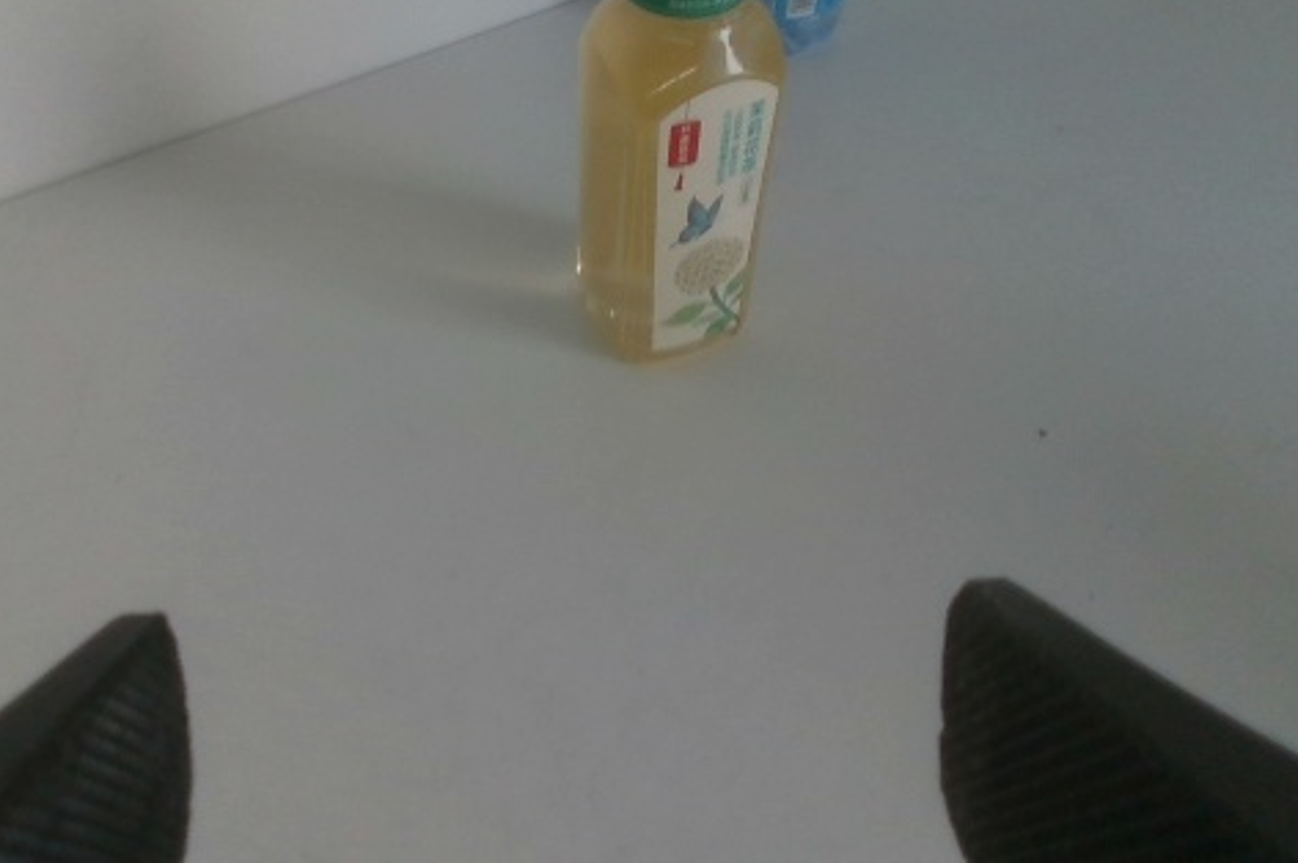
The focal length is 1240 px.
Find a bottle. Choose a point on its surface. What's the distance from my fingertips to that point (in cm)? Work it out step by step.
Where the fingertips would meet: pixel (577, 692), depth ≈ 11.9 cm
Bottle: pixel (680, 42), depth ≈ 38.4 cm
Forward = object depth − fingertip depth = 38.4 − 11.9 = 26.5 cm
Right of the fingertips ≈ 4.0 cm
Down from the fingertips ≈ -13.1 cm
Straight-line distance = √(forward² + right² + down²) = √(26.5² + 4.0² + (-13.1)²) = 29.8 cm
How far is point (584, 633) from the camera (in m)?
0.416
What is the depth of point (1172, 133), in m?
0.585
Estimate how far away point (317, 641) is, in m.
0.417
